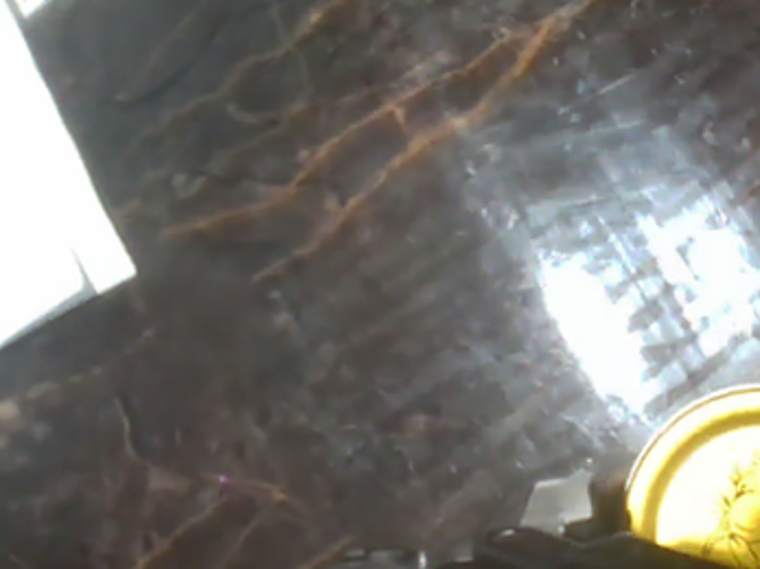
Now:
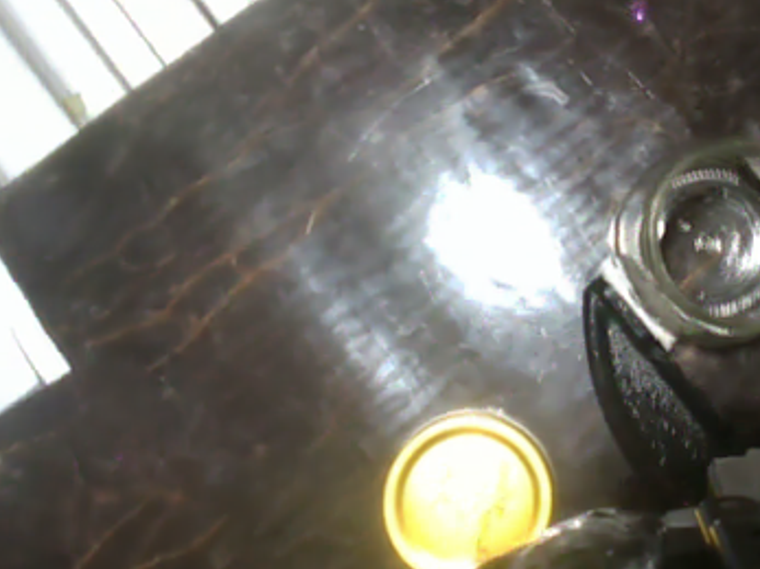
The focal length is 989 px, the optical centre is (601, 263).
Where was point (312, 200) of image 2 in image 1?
[529, 22]
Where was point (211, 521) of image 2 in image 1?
[330, 538]
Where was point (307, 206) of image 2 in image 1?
[520, 33]
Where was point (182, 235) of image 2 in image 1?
[324, 70]
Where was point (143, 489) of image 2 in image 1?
[227, 473]
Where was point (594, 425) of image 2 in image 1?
out of view
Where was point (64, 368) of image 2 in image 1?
[127, 271]
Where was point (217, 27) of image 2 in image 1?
out of view
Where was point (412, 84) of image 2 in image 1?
out of view
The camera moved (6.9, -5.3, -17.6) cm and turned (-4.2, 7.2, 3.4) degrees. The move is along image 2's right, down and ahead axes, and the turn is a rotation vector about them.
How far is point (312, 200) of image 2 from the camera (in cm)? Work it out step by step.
Same point in image 1: (529, 22)
Lens distortion: small
With the camera's turn undone = (529, 22) rotated by (4.2, -7.2, -3.4) degrees = (382, -53)
Disparity in y = -53 − 200 = -253 px
Pixels from centre = -53 − 263 = -316 px
Depth = (focal length × move down − pixels from centre × move ahead) / disparity = (989 × (-5.3) − (-316) × (-17.6)) / (-253) = (-5241.7 − 5561.6) / (-253) = -10803.3 / (-253) = 42.7 cm
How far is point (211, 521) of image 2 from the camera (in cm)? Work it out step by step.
Same point in image 1: (330, 538)
Lens distortion: small
With the camera's turn undone = (330, 538) rotated by (4.2, -7.2, -3.4) degrees = (213, 491)
Disparity in y = 491 − 521 = -30 px
Pixels from centre = 491 − 263 = 228 px
Depth = (focal length × move down − pixels from centre × move ahead) / disparity = (989 × (-5.3) − 228 × (-17.6)) / (-30) = (-5241.7 − (-4012.8)) / (-30) = -1228.9 / (-30) = 41.0 cm
